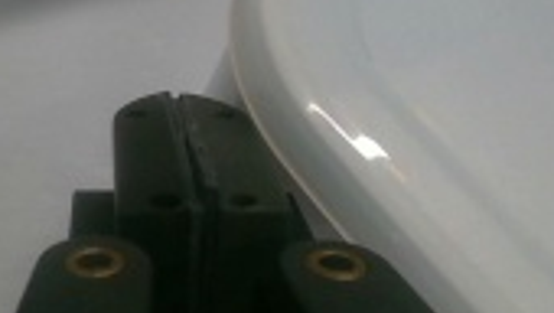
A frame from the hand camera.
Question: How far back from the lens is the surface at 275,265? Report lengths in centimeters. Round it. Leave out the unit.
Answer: 8

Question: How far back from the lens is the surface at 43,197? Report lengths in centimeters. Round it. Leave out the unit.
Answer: 13

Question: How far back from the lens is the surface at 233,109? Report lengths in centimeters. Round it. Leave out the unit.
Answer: 13

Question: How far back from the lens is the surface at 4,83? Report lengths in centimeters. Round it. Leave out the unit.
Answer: 14

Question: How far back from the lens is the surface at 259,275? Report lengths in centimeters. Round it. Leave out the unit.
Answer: 9

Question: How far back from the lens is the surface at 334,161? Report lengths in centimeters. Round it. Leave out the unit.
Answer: 13

